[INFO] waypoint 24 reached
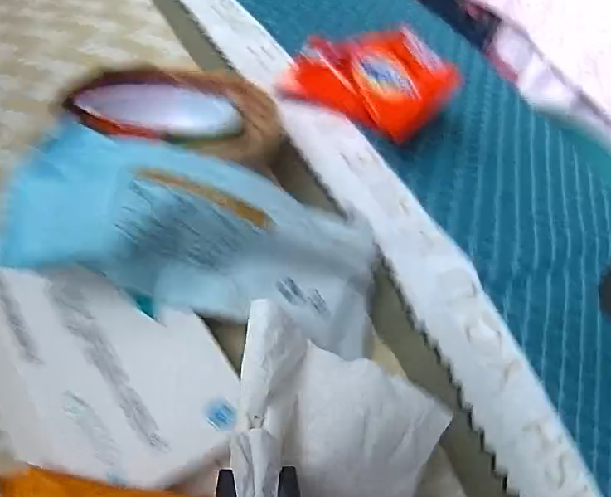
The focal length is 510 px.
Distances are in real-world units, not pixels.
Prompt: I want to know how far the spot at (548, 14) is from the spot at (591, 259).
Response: about 532 mm

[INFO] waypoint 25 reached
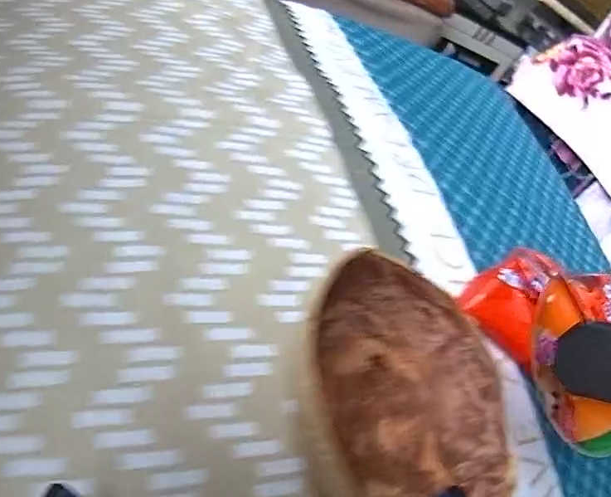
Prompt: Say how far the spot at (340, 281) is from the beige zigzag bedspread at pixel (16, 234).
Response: about 115 mm

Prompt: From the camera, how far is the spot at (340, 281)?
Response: about 158 mm

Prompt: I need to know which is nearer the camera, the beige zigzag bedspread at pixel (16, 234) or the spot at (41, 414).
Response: the spot at (41, 414)

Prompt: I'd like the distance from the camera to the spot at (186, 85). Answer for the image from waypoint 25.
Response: about 253 mm

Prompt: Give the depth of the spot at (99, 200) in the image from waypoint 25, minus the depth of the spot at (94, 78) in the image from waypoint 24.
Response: -37 mm

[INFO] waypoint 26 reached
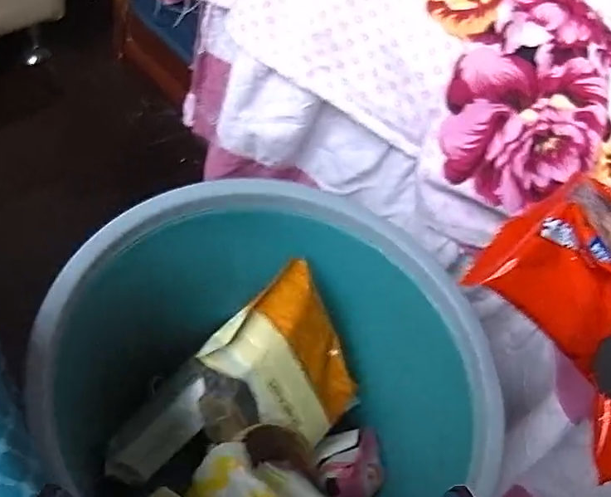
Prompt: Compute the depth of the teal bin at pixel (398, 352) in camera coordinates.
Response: about 326 mm

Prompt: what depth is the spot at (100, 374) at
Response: about 269 mm

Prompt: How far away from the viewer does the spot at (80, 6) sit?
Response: about 1170 mm

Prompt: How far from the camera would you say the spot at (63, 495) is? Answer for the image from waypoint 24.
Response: about 111 mm

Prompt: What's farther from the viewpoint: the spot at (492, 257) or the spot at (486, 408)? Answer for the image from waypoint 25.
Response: the spot at (492, 257)

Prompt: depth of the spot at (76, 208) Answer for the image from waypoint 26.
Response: about 840 mm

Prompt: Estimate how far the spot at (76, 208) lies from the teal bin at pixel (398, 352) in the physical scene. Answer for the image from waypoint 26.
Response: about 707 mm

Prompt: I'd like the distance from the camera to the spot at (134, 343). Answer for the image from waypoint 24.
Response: about 151 mm

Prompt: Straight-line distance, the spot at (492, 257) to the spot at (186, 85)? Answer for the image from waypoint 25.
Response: about 189 mm

